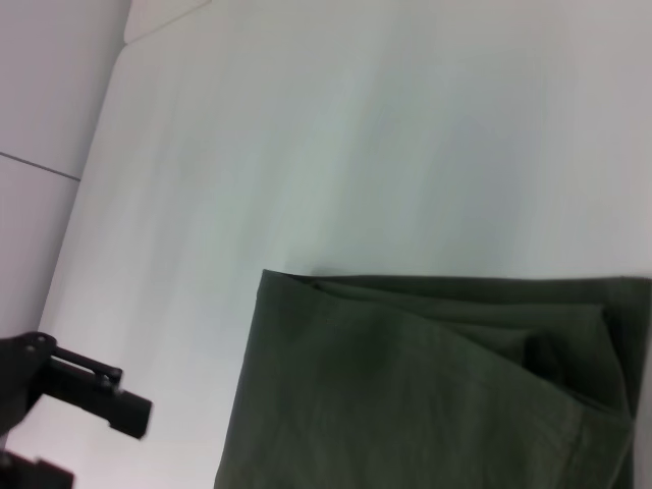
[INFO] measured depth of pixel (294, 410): 39.6 centimeters
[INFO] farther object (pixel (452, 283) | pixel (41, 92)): pixel (41, 92)
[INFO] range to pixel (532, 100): 32.3 centimeters
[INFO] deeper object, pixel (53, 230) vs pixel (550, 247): pixel (53, 230)
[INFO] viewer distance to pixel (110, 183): 79.7 centimeters
